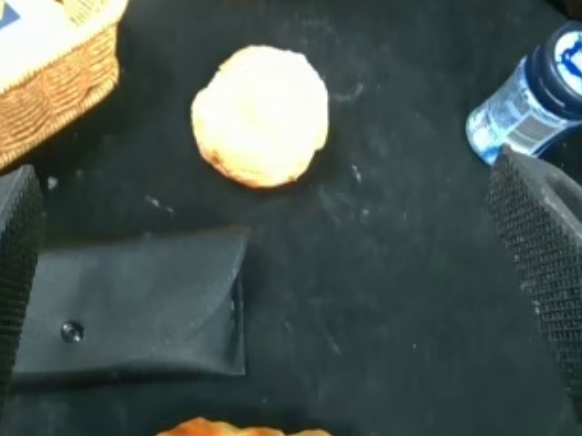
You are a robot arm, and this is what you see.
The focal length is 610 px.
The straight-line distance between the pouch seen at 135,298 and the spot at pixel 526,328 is 224 mm.
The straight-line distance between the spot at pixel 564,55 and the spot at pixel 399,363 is 189 mm.
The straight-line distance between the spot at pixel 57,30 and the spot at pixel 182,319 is 180 mm.
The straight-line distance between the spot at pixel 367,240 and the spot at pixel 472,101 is 139 mm.
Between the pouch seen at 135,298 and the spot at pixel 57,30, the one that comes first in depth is the pouch seen at 135,298.
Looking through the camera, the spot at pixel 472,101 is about 425 mm away.
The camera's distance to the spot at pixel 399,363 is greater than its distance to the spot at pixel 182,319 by 54 mm.
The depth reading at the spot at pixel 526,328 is 361 mm.
